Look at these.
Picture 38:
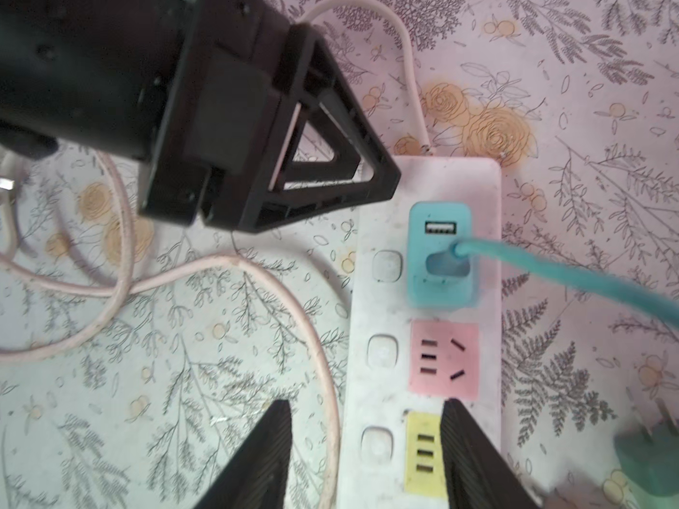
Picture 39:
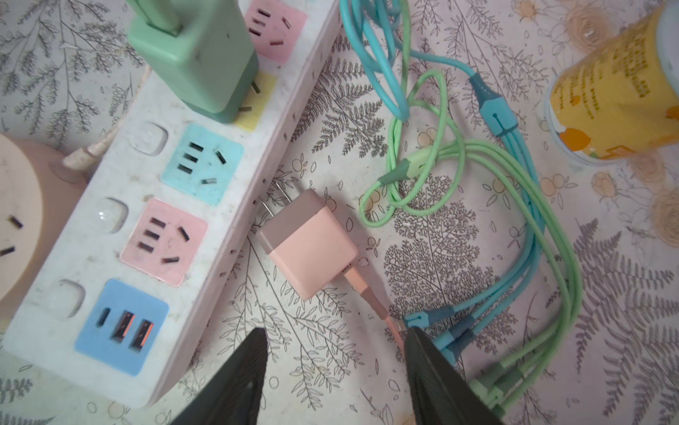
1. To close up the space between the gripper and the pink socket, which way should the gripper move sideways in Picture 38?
right
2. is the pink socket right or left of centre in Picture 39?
left
